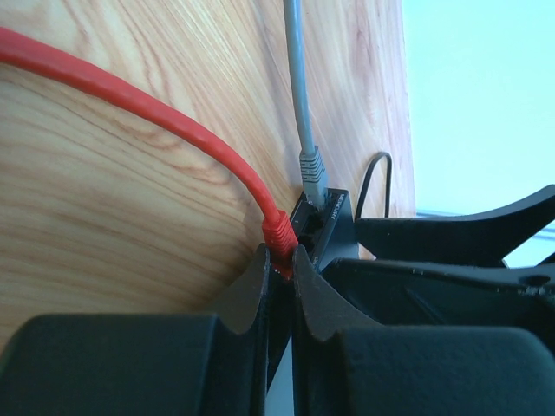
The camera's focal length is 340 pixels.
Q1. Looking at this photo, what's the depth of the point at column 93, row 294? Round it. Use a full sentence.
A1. From the viewpoint of this photo, the point at column 93, row 294 is 8 cm away.

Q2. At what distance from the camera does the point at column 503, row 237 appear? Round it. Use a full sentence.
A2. In camera coordinates, the point at column 503, row 237 has a depth of 19 cm.

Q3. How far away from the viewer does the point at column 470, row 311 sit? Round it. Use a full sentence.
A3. From the lens, the point at column 470, row 311 is about 13 cm away.

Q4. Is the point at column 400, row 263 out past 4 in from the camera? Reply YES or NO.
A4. YES

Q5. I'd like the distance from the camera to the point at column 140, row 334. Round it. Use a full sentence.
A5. Relative to the camera, the point at column 140, row 334 sits at a depth of 3 cm.

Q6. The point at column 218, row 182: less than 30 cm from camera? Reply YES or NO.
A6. YES

